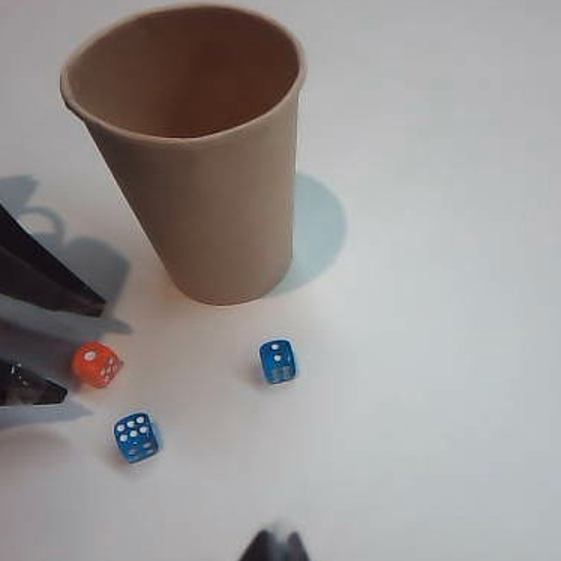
> In Hebrew reading order, which of the cup near (185, 90) or the blue die near (278, 359) would be read last?
the cup
> Which would need a smaller patch of clear table to be put down, the cup near (185, 90) or the orange die near (98, 363)?
the orange die
> If you resized a life-size image of the orange die near (98, 363) to match the actual dimensions of the cup near (185, 90), would you be shrinking it?
no
> Suppose the orange die near (98, 363) gets towed away from the cup near (185, 90). Which side of the orange die near (98, 363) is at the back, left or right?
right
> If the image were displayed upside down on a monitor, which of the cup near (185, 90) or the orange die near (98, 363) would a viewer see further down the screen?
the cup
